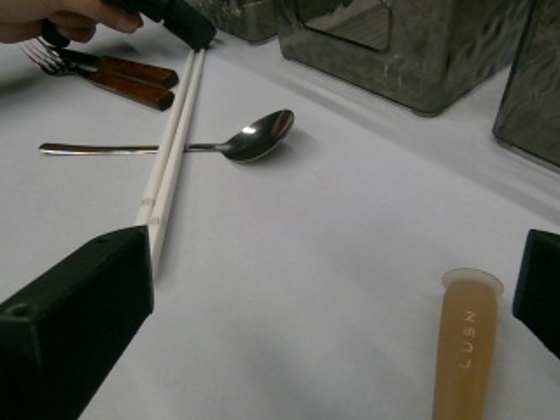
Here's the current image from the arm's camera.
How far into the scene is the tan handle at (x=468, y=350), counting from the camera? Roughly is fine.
roughly 12 cm
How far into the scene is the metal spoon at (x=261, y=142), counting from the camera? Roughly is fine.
roughly 21 cm
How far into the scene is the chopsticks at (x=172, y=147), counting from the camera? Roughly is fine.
roughly 24 cm
